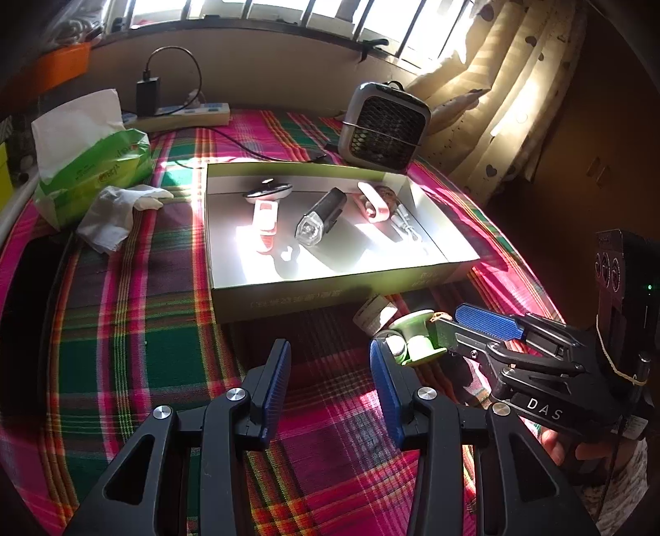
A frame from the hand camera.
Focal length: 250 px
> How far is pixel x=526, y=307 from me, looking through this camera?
around 10.7 inches
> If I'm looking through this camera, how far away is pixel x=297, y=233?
around 8.2 inches
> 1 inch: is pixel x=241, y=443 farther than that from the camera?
yes
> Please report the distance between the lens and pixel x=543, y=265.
around 29.2 inches
